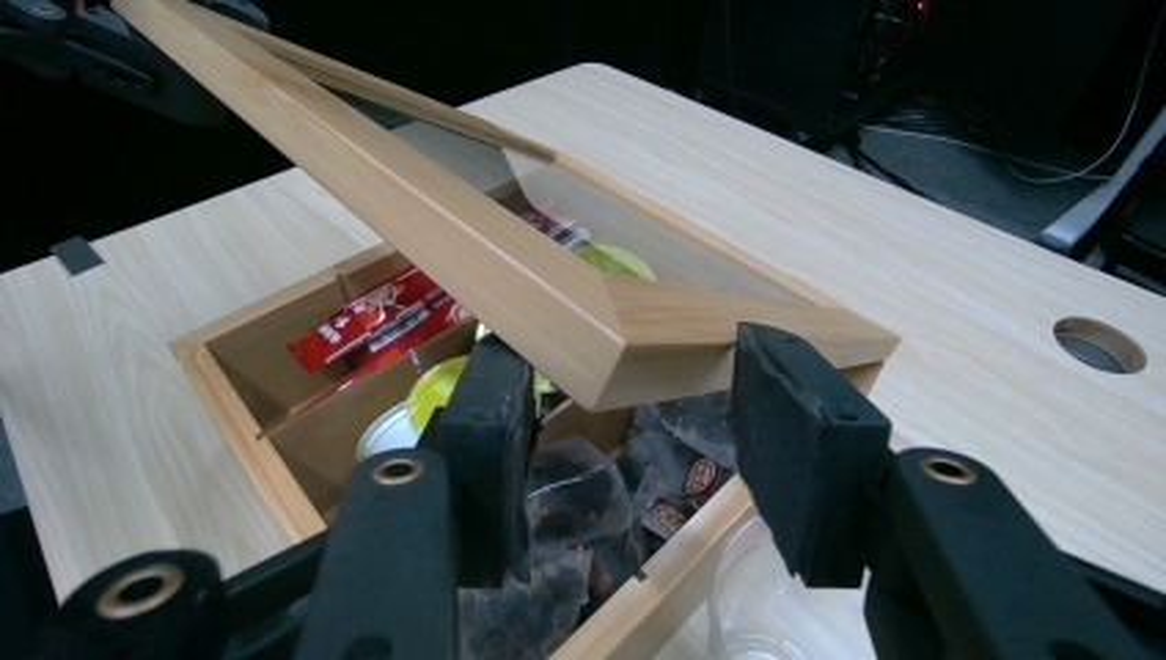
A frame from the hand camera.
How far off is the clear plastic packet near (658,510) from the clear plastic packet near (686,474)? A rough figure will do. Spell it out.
two centimetres
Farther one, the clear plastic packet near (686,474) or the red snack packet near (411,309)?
the red snack packet
